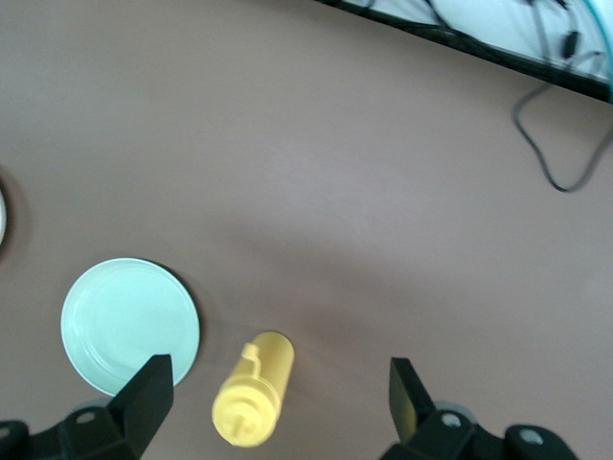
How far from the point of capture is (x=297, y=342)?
0.52 metres

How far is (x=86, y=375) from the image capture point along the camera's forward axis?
51.8cm

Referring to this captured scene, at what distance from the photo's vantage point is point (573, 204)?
0.48 metres

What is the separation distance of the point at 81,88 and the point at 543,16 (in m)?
0.63

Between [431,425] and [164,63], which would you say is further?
[164,63]

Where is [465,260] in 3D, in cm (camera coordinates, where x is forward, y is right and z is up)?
(49.1, 20.8, -3.8)

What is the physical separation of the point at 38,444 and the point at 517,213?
52.3 cm

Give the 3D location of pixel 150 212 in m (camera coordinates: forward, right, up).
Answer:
(0.523, -0.224, 0.027)

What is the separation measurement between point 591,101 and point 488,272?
25.4cm

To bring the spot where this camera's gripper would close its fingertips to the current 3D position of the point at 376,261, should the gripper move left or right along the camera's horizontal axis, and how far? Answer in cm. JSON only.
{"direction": "right", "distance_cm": 10.2}

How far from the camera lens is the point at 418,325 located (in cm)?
50.0

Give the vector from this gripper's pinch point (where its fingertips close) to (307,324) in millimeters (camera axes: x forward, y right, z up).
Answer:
(348, 9, -68)

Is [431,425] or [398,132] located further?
[398,132]

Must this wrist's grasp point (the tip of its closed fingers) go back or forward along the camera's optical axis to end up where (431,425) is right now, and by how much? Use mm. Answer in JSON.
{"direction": "back", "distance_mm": 61}

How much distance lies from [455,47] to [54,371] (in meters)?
0.73

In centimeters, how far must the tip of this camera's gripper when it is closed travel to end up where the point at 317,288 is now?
34.6

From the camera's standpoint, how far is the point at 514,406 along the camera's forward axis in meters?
0.49

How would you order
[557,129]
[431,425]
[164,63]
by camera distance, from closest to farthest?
[431,425] < [557,129] < [164,63]

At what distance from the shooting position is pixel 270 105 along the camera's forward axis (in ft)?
1.65

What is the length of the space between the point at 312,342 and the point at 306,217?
174 millimetres

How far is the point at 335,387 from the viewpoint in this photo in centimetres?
51.3

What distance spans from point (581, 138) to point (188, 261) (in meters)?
0.55

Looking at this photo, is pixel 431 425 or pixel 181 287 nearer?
pixel 431 425

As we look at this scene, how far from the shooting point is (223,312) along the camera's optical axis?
521 millimetres

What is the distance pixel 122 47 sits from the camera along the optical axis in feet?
1.69

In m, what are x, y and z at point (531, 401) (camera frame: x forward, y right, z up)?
(0.492, 0.298, -0.227)

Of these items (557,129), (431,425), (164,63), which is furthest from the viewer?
(164,63)
